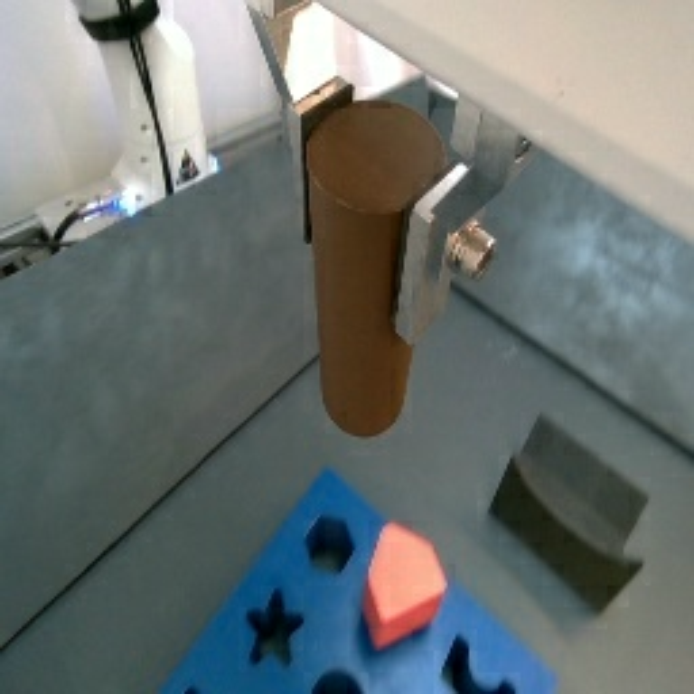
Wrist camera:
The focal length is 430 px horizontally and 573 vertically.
Estimate how far from the lens the spot at (576,348) is. In metres, please. A rough figure will do. Just the number. Answer: 0.57
How far is the spot at (220,90) from the spot at (351,567), in metres? A rough figure will do. Just the number. Answer: 0.85
For the log: distance between the spot at (576,348) and the spot at (429,413), in metres? A rough figure will do. Just the number. Answer: 0.22
How far into the scene is the spot at (351,567), counting from the camera, in metres? A rough figure will do. Just the number. Answer: 0.36
